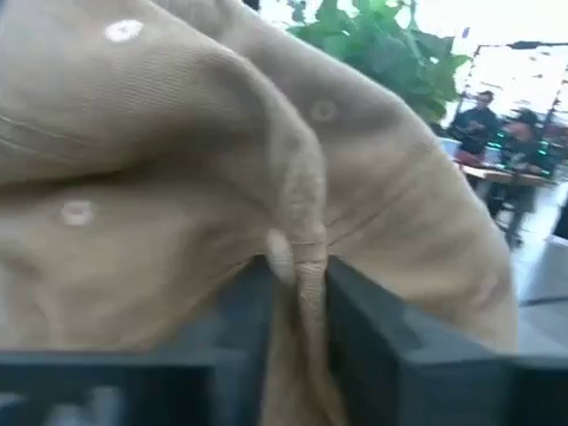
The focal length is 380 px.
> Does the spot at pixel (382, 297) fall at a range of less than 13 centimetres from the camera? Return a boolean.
true
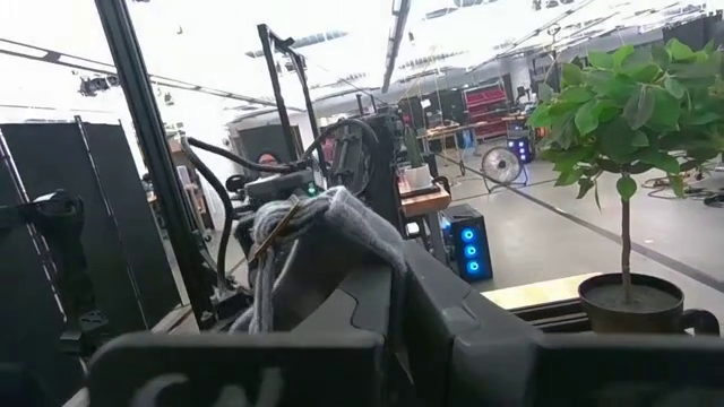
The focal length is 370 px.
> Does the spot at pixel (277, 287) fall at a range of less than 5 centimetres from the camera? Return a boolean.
false
